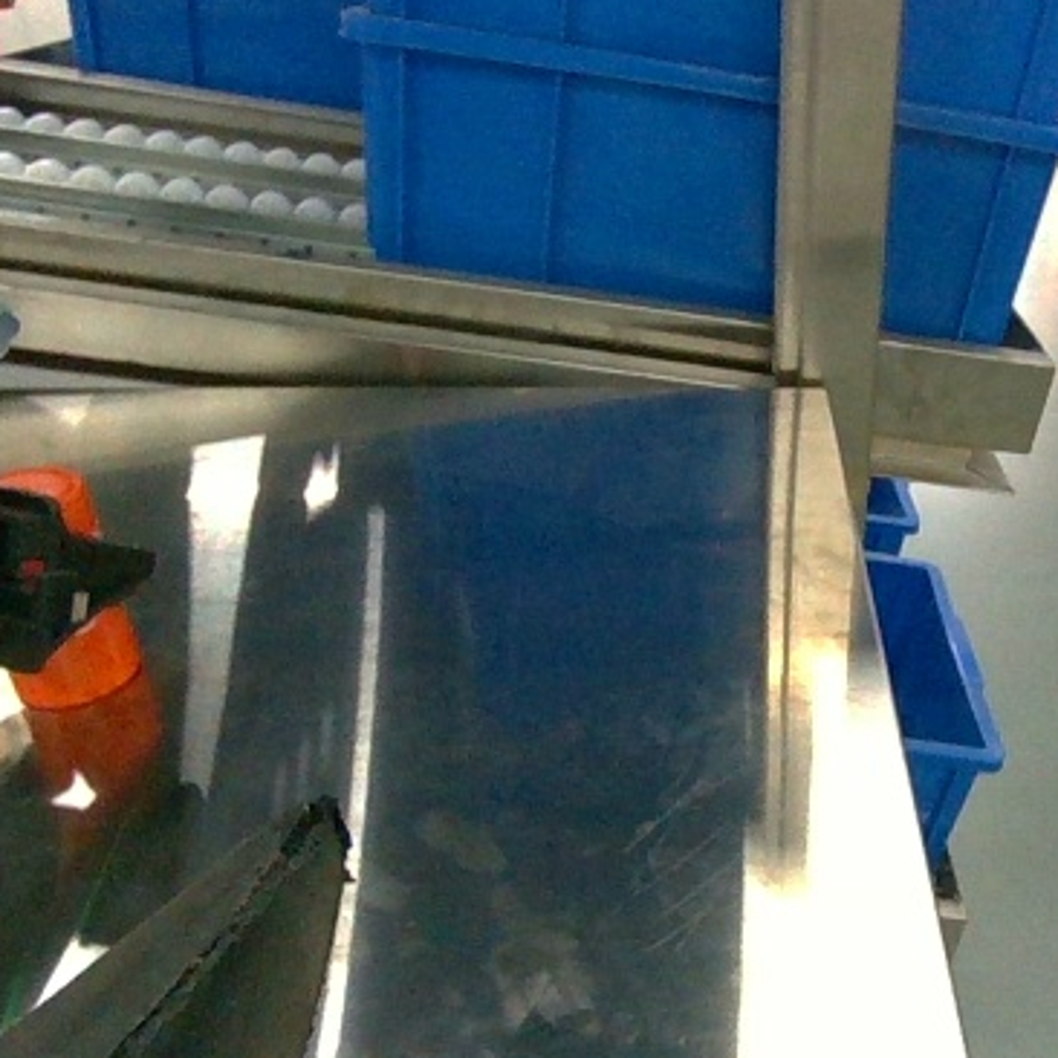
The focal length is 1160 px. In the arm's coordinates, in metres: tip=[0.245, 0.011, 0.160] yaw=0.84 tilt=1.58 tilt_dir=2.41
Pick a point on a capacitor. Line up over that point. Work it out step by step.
Capacitor: at (82, 674)
Where the gripper would land: below the picture
Error right in the picture: about -0.252 m
Error up in the picture: about 0.292 m
Picture right, in the arm's axes = (cos(yaw), sin(yaw)) = (cos(0.84), sin(0.84)) = (0.667, 0.745)
Picture up, in the arm's axes = (-sin(yaw), cos(yaw)) = (-0.745, 0.667)
Move = error right * picture right + error up * picture up = -0.252 * (0.667, 0.745) + 0.292 * (-0.745, 0.667) = (-0.386, 0.007) m
Target = tip + move = (0.245, 0.011) + (-0.386, 0.007) = (-0.141, 0.018) m
Distance to move = sqrt((-0.386)^2 + 0.007^2) = 0.386 m
Already lined up (within 0.02 m)? 0.386 >= 0.02, so no
